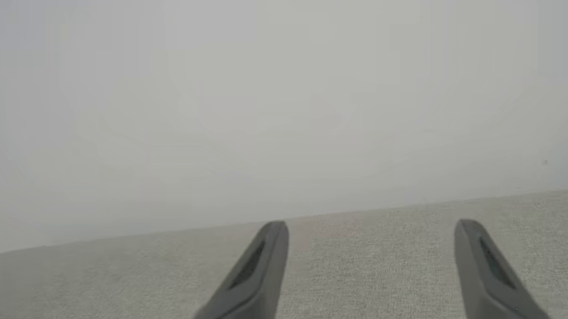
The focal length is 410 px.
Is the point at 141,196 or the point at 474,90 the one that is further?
the point at 141,196

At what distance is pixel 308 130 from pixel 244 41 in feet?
0.456

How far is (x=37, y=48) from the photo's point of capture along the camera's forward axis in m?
0.608

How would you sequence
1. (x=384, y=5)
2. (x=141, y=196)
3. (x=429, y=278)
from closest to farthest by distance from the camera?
(x=429, y=278), (x=384, y=5), (x=141, y=196)

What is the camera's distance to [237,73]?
1.811ft

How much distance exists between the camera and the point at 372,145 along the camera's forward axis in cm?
55.0

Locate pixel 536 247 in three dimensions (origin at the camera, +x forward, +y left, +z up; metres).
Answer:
(0.302, -0.202, -0.072)

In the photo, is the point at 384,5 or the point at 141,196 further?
the point at 141,196

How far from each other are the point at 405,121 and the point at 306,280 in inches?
10.45

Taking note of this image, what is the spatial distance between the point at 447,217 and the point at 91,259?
0.416 metres

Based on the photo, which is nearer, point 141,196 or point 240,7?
point 240,7

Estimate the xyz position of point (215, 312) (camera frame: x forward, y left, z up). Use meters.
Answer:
(0.083, 0.013, -0.030)

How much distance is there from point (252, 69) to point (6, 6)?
32.8cm

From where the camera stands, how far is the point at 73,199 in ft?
2.366

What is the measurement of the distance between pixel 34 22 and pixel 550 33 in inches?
25.46

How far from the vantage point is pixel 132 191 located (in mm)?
684

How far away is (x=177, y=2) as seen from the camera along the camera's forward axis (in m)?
0.530

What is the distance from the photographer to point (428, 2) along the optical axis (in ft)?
1.482

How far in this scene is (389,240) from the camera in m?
0.373

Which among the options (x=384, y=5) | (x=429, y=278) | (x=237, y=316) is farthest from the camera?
(x=384, y=5)

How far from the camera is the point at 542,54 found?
0.441 meters

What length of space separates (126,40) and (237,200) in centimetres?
26.2

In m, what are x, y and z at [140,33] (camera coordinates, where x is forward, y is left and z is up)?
(0.560, 0.179, 0.160)
